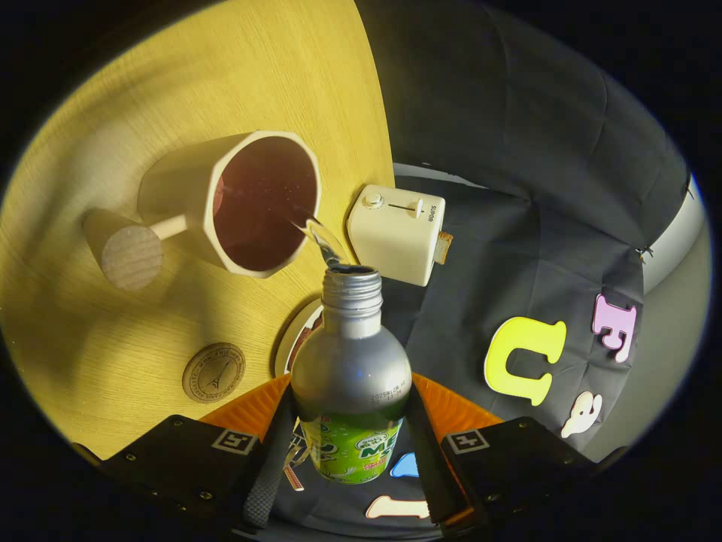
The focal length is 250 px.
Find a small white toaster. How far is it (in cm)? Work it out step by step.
Pixel: (396, 233)
Edges: (346, 223), (437, 243)
Span in the image = √((437 − 346)² + (243 − 223)²) = 93 px
True span ≈ 16.1 cm
Depth = focal length × true span / span in the image = 250 × 16.1 / 93 = 43.3 cm
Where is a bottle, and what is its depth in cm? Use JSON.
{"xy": [350, 376], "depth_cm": 9.8}
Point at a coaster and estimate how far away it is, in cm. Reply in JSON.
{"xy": [213, 373], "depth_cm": 22.6}
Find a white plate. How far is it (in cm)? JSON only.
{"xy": [293, 333], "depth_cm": 33.0}
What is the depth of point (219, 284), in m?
0.219
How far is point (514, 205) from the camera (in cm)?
82.1
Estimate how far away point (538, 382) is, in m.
0.565
